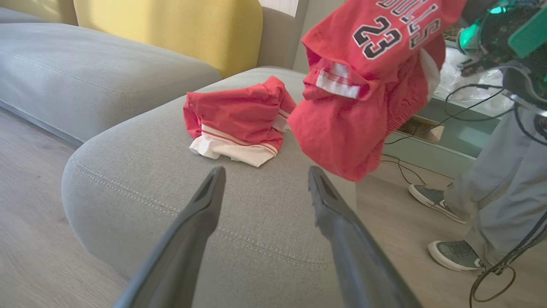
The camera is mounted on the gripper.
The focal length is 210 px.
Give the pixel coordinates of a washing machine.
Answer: Washing machine not found
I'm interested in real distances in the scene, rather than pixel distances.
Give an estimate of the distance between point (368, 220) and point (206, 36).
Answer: Roughly 104.6 centimeters
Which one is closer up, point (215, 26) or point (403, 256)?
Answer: Point (403, 256)
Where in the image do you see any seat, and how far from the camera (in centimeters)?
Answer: (171, 188), 32.1 centimeters
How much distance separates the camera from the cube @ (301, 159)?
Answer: Not in the image
